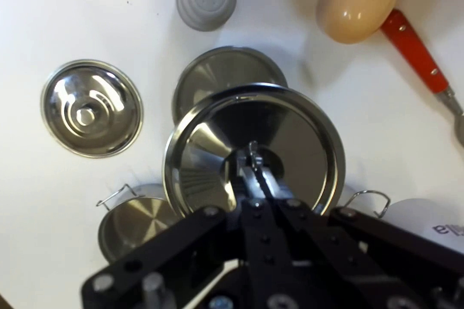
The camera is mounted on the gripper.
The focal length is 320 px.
To fit around the lid located at column 91, row 105, the fingers should spread 8.9 cm.
The lid located at column 91, row 105 lies at roughly 28.1 cm from the camera.
